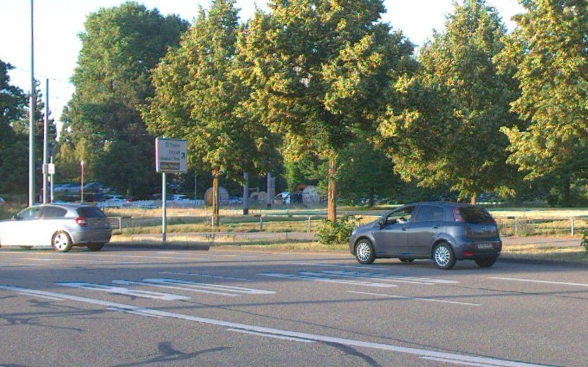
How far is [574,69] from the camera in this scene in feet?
82.4

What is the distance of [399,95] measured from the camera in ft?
104

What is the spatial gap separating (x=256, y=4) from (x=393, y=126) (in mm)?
5412

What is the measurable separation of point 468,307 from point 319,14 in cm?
2075

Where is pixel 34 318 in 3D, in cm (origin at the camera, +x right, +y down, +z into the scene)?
(-323, 161, 1343)

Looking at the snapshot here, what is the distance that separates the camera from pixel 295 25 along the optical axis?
106ft

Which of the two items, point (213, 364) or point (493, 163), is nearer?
point (213, 364)

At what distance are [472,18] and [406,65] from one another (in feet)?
26.1

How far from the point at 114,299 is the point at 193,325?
12.3ft

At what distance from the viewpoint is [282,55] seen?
32.1 metres

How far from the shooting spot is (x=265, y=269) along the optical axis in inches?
899

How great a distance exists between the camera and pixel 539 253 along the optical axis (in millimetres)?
26600

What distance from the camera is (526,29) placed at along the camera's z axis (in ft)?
84.8

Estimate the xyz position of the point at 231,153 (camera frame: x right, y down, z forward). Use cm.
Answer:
(-267, -124, 4510)

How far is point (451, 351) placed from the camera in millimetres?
10307

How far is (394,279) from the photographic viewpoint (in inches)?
783

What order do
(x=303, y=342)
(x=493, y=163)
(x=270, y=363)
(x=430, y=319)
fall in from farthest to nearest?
(x=493, y=163), (x=430, y=319), (x=303, y=342), (x=270, y=363)

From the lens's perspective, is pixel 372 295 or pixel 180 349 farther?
pixel 372 295

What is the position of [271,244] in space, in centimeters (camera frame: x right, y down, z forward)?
(-71, 190, 3427)

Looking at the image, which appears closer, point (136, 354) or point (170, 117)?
point (136, 354)

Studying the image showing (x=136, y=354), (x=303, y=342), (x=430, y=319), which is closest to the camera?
(x=136, y=354)

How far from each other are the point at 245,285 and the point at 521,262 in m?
9.30

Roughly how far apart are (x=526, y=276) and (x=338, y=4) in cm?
1405
